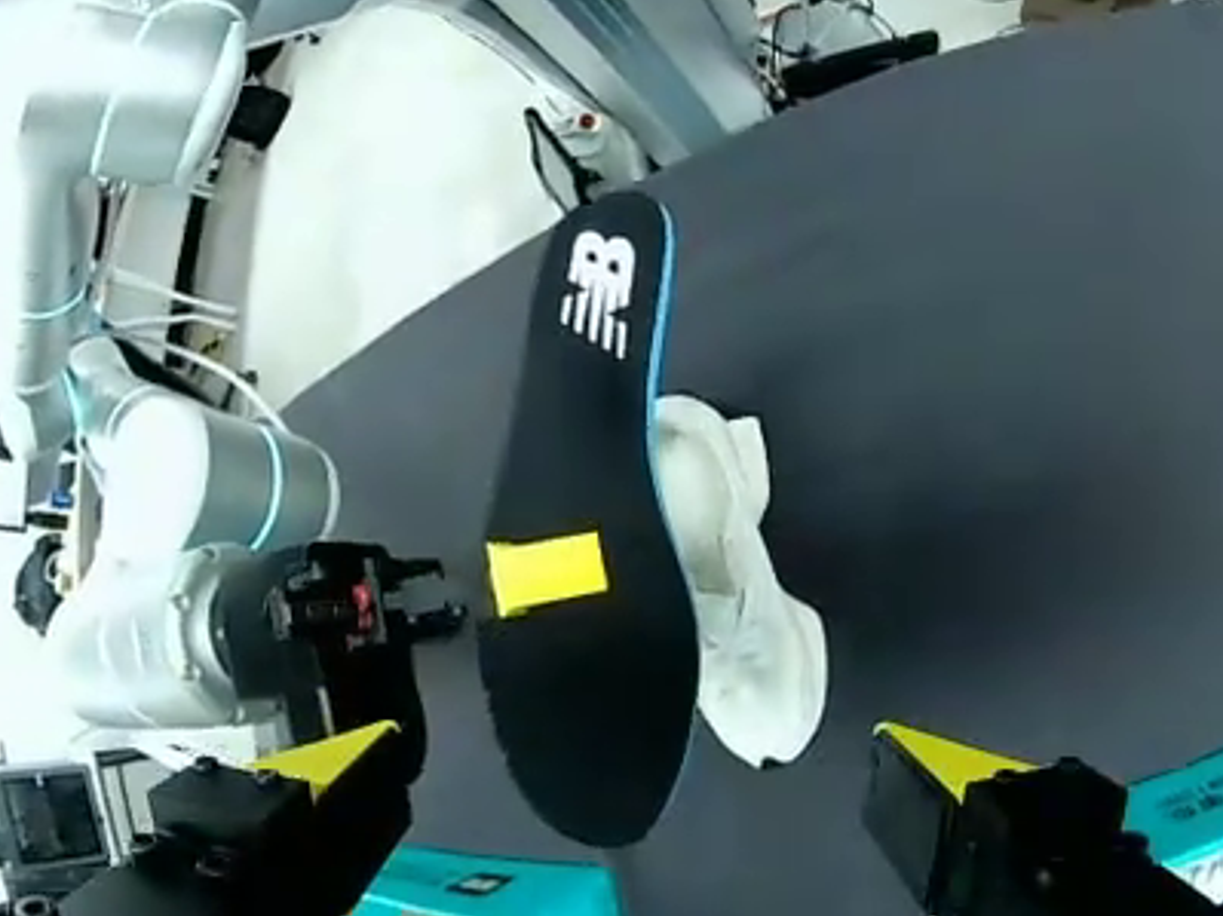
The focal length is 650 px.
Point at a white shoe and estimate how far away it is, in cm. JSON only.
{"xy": [764, 666], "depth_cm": 43.7}
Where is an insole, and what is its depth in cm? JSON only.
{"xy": [590, 651], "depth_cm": 22.6}
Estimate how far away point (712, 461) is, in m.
0.457
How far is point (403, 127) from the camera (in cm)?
212.4
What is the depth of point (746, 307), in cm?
54.5
